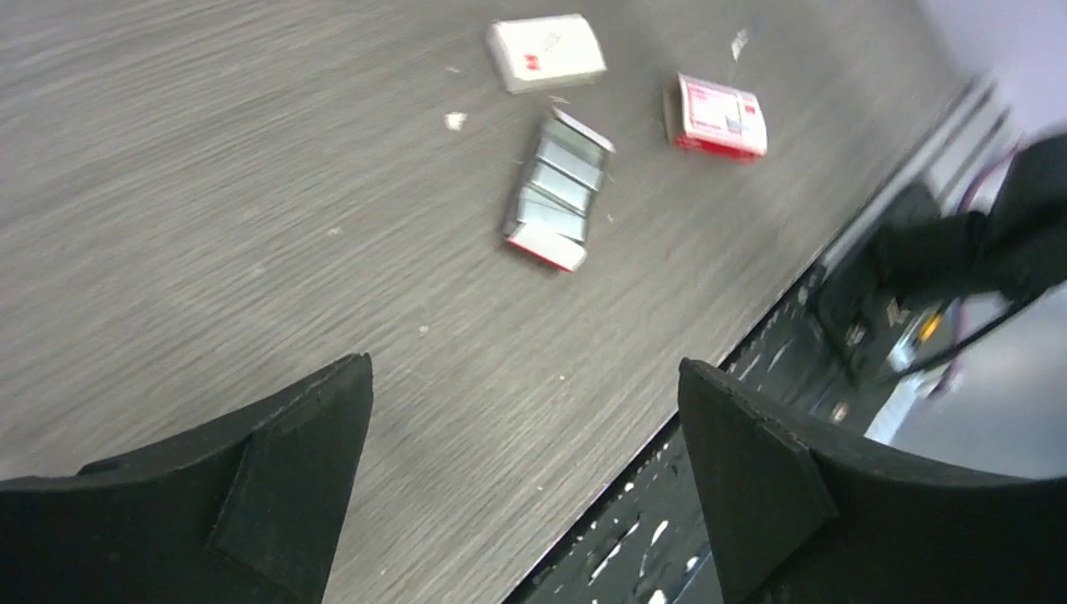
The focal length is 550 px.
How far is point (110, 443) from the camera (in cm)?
18.3
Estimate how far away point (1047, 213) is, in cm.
29.1
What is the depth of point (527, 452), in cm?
25.3
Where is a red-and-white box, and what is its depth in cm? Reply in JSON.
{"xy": [712, 113], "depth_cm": 32.8}
